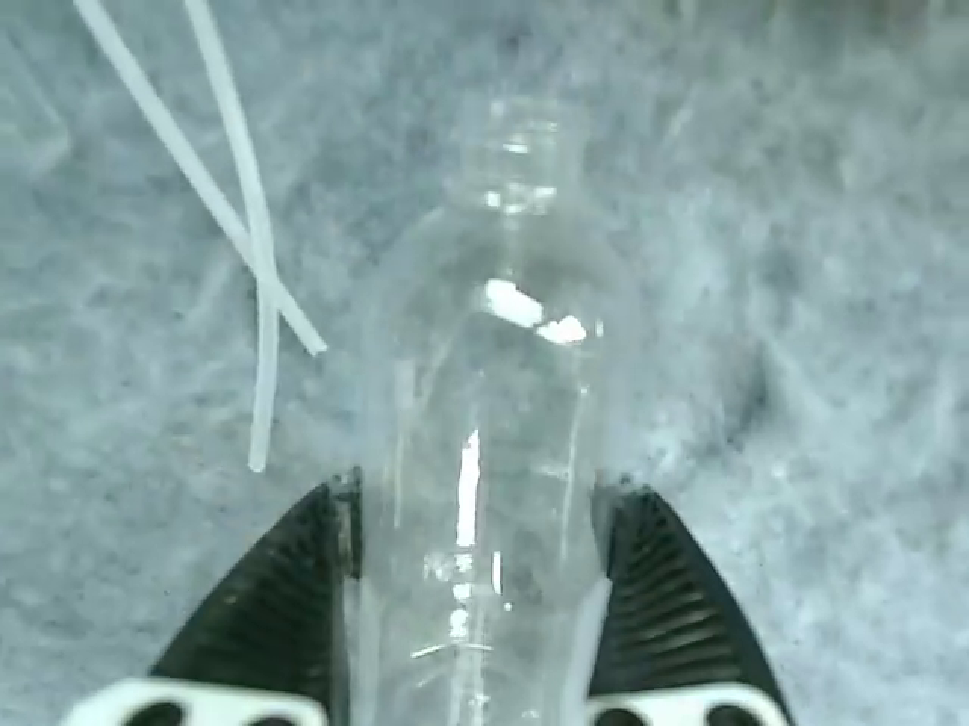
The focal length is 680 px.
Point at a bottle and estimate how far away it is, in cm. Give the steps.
Location: (495, 321)
Edges: (369, 409), (611, 416)
Size in pixels = sqrt((611 - 369)**2 + (416 - 409)**2) = 242 px
True size ~ 4.3 cm
Depth = focal length * true size / size in pixels = 680 * 4.3 / 242 = 12.1 cm
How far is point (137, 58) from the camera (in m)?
0.109
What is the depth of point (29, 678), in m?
0.148
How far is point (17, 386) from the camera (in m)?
0.127
